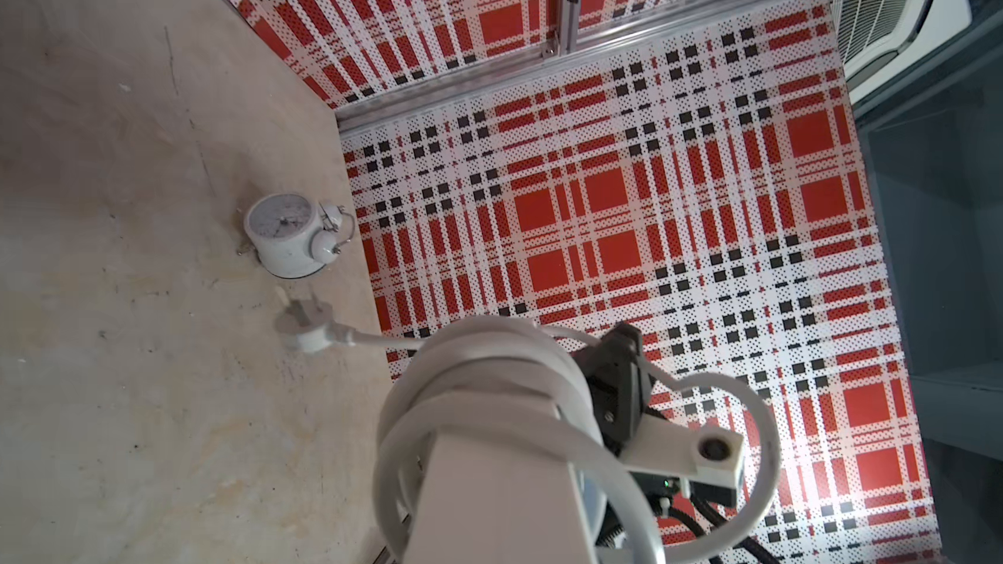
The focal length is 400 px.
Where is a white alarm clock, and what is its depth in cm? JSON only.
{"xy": [290, 226], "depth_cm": 42.2}
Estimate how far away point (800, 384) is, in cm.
74.1
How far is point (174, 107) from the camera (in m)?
0.380
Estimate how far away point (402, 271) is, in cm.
81.9
